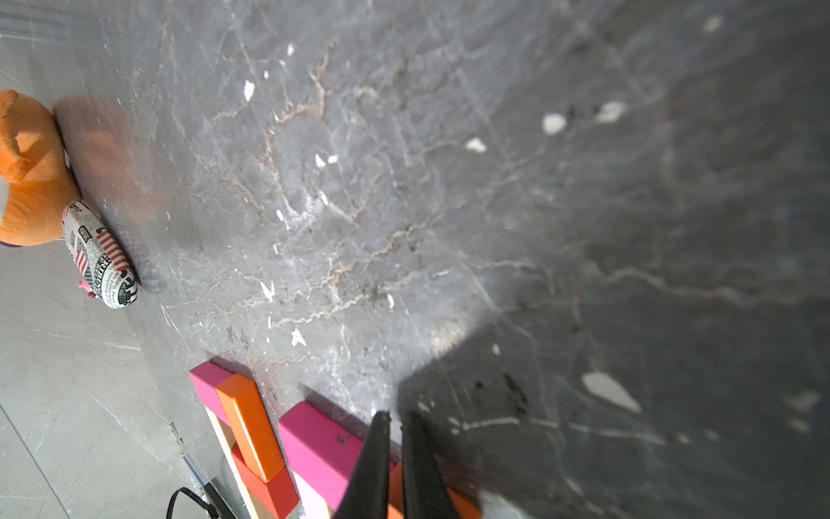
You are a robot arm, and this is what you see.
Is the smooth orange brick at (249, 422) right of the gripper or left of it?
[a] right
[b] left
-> b
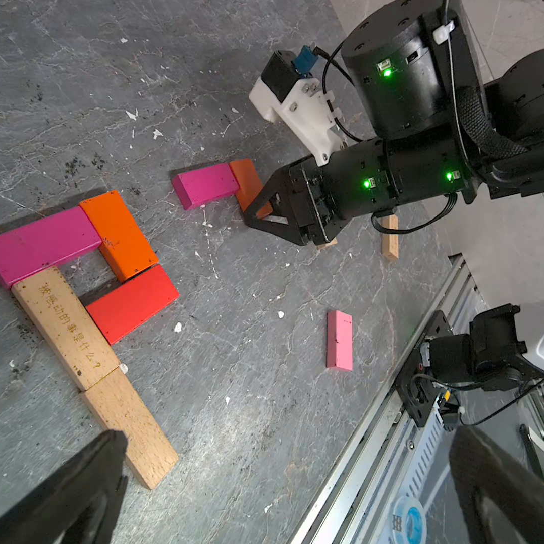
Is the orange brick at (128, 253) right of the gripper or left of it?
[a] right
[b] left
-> b
